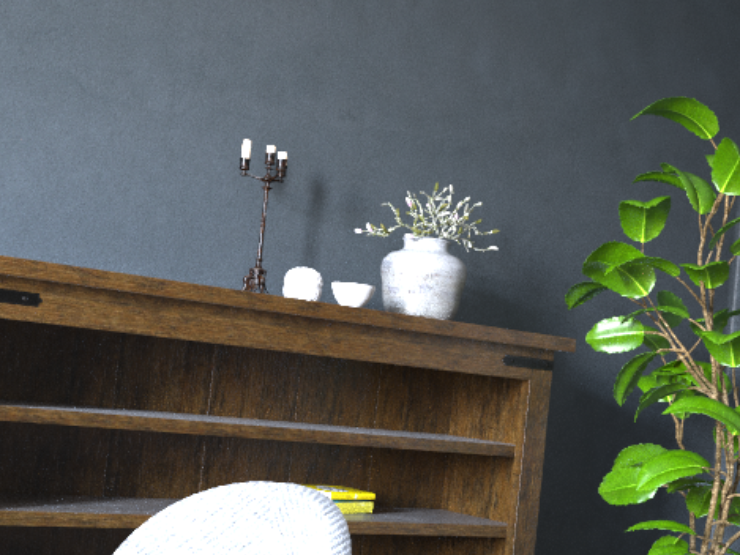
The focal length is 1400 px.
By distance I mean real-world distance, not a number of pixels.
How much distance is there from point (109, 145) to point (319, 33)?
776 millimetres

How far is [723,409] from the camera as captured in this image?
3.85m

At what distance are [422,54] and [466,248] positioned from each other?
680 mm

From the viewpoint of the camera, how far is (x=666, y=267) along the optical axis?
4.02 metres

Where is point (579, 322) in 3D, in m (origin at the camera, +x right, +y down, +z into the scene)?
(0.71, 0.15, 4.79)

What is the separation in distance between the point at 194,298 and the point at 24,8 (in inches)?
35.0

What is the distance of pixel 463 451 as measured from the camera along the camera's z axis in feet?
12.9

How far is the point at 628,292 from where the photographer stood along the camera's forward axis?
4.13m

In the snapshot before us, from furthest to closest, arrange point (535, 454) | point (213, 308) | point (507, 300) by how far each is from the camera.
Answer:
point (507, 300)
point (535, 454)
point (213, 308)

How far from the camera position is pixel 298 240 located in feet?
13.3

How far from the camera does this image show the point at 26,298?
3.05 metres

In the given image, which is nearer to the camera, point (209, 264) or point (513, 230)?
point (209, 264)

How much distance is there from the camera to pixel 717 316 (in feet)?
13.9

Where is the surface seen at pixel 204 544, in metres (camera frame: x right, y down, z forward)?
(-0.26, 0.42, 2.19)

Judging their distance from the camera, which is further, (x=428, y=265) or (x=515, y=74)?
(x=515, y=74)

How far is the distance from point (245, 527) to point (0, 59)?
1746 mm

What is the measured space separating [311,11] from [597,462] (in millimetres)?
1869

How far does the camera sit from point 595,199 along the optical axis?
190 inches

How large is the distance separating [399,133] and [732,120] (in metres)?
1.62

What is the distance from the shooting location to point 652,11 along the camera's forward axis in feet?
16.4

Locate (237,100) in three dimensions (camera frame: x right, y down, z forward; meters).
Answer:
(-0.37, -0.49, 3.90)

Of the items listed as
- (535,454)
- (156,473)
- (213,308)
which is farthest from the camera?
(535,454)

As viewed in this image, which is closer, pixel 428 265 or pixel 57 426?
pixel 57 426
